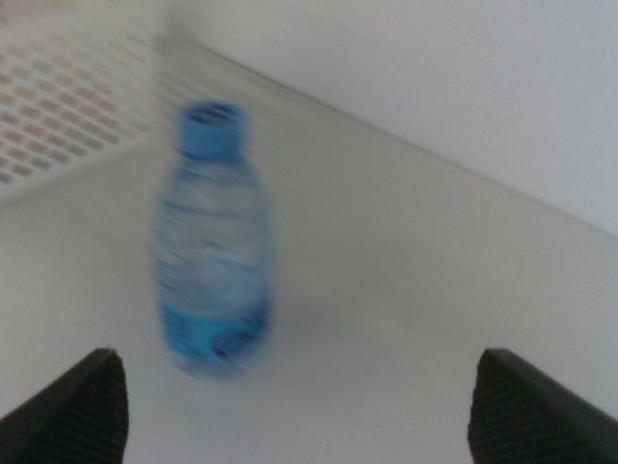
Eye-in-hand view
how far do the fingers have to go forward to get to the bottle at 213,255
6.0 in or so.
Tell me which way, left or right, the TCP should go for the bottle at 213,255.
The bottle at 213,255? left.
